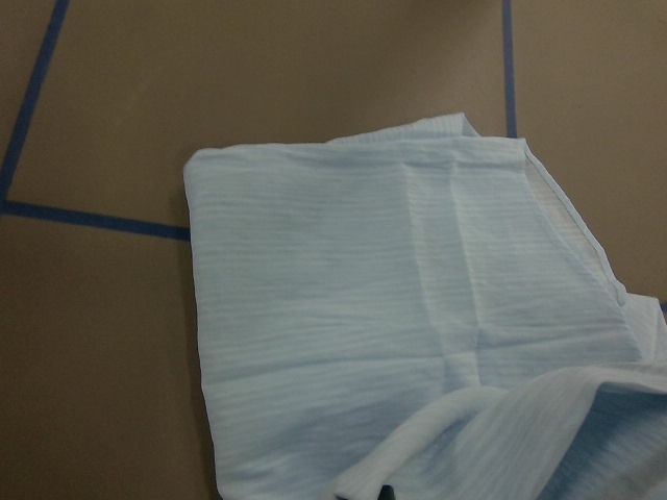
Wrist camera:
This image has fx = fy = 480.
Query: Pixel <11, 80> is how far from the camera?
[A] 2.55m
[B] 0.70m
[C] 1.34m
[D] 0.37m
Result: [D]
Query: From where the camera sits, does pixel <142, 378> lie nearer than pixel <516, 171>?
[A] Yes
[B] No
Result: [A]
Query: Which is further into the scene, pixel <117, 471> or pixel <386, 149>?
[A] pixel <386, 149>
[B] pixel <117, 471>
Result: [A]
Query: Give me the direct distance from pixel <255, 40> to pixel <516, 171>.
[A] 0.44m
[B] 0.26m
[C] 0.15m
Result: [B]
